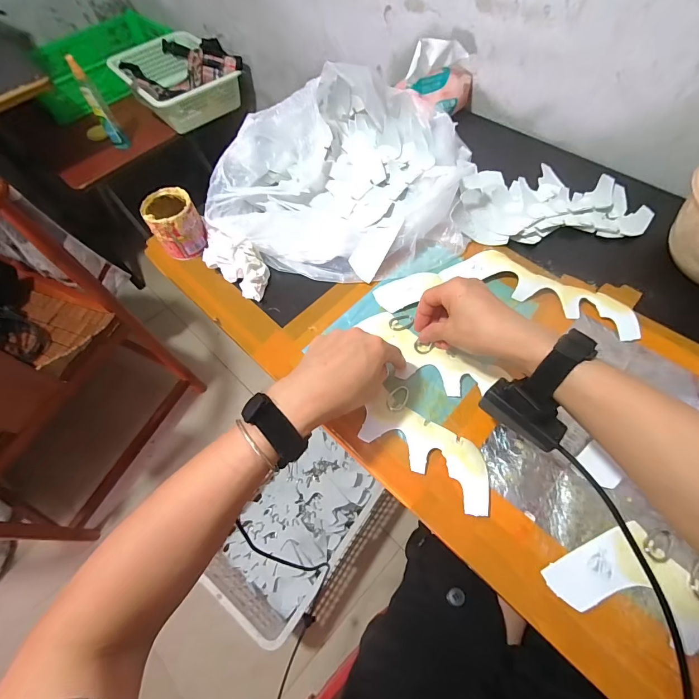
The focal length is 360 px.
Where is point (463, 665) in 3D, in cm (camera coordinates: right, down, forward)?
(12.3, 34.2, 38.7)

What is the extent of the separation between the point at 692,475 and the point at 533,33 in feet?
2.034

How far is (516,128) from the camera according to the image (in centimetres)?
61.2

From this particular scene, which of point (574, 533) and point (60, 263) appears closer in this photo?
point (574, 533)

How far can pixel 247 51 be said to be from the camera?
3.227ft

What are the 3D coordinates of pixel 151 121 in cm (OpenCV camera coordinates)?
(-62.3, -71.8, 112.3)

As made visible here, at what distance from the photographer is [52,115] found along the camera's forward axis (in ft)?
3.816

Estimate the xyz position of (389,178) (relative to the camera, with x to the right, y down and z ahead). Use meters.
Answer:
(0.060, -0.259, 0.539)

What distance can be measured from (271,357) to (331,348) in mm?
133

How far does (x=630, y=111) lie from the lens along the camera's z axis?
500 millimetres

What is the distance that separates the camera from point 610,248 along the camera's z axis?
483 millimetres

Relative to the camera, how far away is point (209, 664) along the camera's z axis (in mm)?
837

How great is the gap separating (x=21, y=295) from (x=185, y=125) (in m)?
0.649

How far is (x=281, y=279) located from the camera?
1.592ft

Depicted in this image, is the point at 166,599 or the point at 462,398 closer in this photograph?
the point at 166,599

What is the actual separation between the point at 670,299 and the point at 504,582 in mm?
398

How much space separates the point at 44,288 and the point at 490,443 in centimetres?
114.7

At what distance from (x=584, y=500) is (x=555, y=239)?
0.340m

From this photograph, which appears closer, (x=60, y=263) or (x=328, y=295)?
(x=328, y=295)

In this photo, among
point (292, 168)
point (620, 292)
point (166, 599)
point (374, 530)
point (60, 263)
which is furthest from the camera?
point (374, 530)

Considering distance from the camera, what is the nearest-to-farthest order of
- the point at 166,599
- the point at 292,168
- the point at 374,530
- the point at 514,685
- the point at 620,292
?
the point at 166,599
the point at 514,685
the point at 620,292
the point at 292,168
the point at 374,530

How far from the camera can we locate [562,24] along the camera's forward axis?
49.2 cm

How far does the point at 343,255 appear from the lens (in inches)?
19.03
